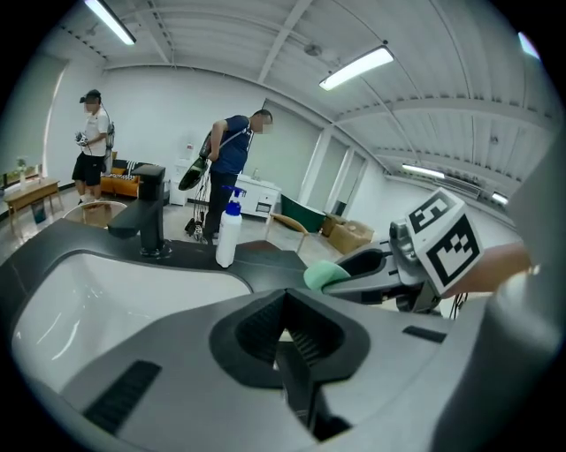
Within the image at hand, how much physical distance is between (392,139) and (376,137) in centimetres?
37.6

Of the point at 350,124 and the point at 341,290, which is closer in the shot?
the point at 341,290

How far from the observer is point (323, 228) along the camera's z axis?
2924 millimetres

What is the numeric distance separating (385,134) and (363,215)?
97.14 inches

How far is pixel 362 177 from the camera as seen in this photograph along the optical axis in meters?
3.311

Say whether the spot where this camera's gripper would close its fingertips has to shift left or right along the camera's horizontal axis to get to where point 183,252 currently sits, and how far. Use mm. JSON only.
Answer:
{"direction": "left", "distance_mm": 232}

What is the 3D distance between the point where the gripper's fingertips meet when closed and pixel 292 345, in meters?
0.129

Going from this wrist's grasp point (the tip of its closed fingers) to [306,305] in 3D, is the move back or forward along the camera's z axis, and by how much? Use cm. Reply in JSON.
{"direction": "back", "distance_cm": 3.1}

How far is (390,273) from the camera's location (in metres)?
0.116

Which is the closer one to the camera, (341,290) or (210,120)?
(341,290)

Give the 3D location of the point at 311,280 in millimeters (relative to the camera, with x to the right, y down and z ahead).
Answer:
(37, 74, 166)

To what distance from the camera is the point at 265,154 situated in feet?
8.045

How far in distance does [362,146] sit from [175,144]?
162.10 inches

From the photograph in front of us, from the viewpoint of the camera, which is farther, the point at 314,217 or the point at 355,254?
the point at 314,217

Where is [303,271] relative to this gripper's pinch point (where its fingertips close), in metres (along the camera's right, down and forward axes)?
(0.046, 0.073, 0.235)

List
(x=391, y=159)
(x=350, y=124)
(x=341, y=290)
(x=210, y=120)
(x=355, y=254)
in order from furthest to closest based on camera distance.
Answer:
1. (x=391, y=159)
2. (x=350, y=124)
3. (x=210, y=120)
4. (x=355, y=254)
5. (x=341, y=290)

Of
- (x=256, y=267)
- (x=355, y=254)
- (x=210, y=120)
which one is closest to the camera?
(x=355, y=254)

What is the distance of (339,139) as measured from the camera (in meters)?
2.694

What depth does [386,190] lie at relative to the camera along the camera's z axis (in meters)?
3.693

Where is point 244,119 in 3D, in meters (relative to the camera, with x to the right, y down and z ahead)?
(-0.322, -0.871, 0.911)

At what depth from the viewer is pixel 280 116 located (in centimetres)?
221.7

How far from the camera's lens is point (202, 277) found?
0.224 meters

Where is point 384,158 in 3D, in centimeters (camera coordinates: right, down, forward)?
(288.5, -190.3, 305.3)

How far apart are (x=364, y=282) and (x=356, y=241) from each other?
8.288 feet

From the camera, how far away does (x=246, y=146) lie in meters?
1.053

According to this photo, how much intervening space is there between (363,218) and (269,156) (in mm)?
3483

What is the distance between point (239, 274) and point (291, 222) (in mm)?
759
